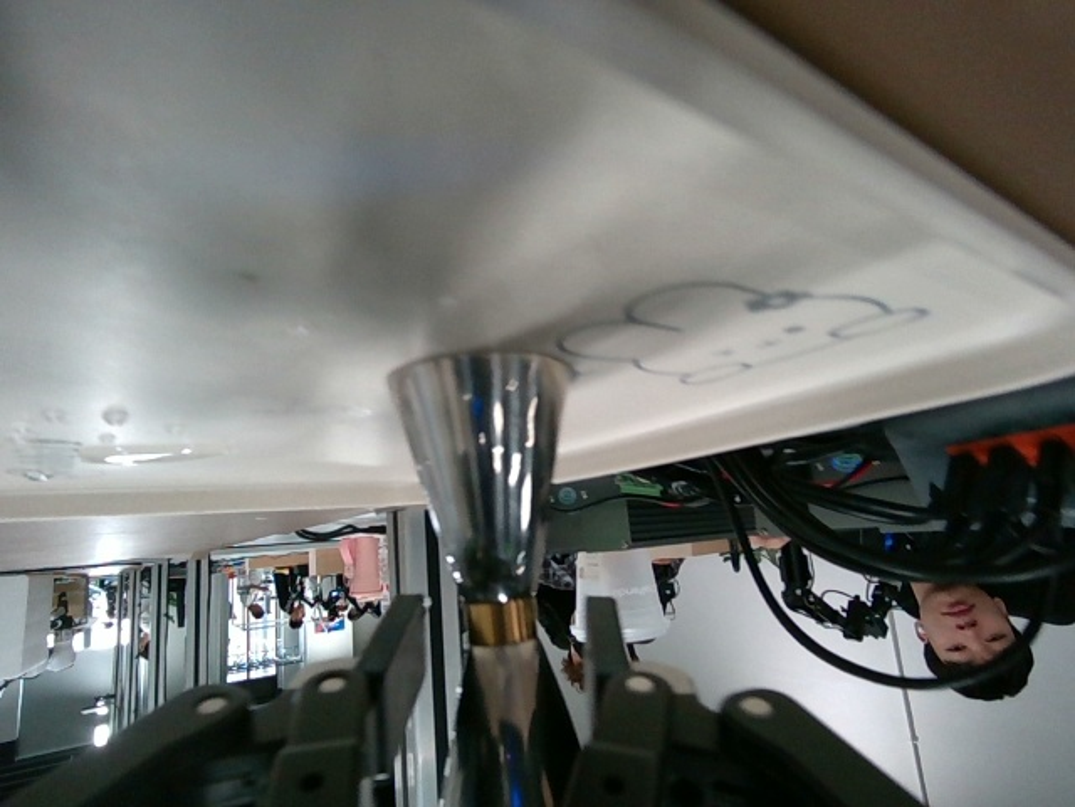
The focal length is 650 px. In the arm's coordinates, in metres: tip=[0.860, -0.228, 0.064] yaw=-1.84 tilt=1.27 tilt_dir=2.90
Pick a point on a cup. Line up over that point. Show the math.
Cup: at (484, 456)
Going straight down, the gripper lands at: (480, 411)
Offset right in the picture ~ 0.003 m
Offset up in the picture ~ 0.040 m (measured in the arm's xy plane; from this camera angle, the point appears below the landing spot)
Picture right, in the arm's axes = (cos(yaw), sin(yaw)) = (cos(-1.84), sin(-1.84)) = (-0.266, -0.964)
Picture up, in the arm's axes = (-sin(yaw), cos(yaw)) = (0.964, -0.266)
Move = offset right * picture right + offset up * picture up = 0.003 * (-0.266, -0.964) + 0.040 * (0.964, -0.266) = (0.038, -0.014) m
Target = tip + move = (0.860, -0.228) + (0.038, -0.014) = (0.898, -0.242) m
Distance to move = sqrt(0.038**2 + (-0.014)**2) = 0.040 m
Already lined up (within 0.02 m)? 0.040 >= 0.02, so no
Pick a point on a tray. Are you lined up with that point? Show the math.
Tray: at (338, 202)
Going straight down, the gripper lands at: (480, 411)
Offset right in the picture ~ -0.005 m
Offset up in the picture ~ 0.111 m
Picture right, in the arm's axes = (cos(yaw), sin(yaw)) = (cos(-1.84), sin(-1.84)) = (-0.266, -0.964)
Picture up, in the arm's axes = (-sin(yaw), cos(yaw)) = (0.964, -0.266)
Move = offset right * picture right + offset up * picture up = -0.005 * (-0.266, -0.964) + 0.111 * (0.964, -0.266) = (0.108, -0.025) m
Target = tip + move = (0.860, -0.228) + (0.108, -0.025) = (0.968, -0.253) m
Distance to move = sqrt(0.108**2 + (-0.025)**2) = 0.111 m
Lined up (within 0.02 m)? 0.111 >= 0.02, so no
